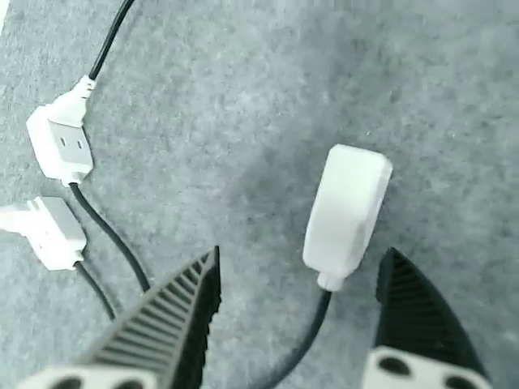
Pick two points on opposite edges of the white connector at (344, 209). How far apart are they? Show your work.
Actual size ≈ 5.3 cm
Endpoints: (321, 286), (364, 149)
Size in pixels = sqrt((364 - 321)^2 + (286 - 149)^2) = 144 px
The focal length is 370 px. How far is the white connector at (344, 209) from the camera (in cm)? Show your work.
Depth = focal length * actual size / size in pixels = 370 * 5.3 / 144 = 13.6 cm
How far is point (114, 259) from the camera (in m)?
0.202
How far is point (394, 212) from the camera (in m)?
0.142
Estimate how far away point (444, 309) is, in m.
0.092
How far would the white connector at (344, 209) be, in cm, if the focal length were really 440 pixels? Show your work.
Depth = focal length * actual size / size in pixels = 440 * 5.3 / 144 = 16.2 cm
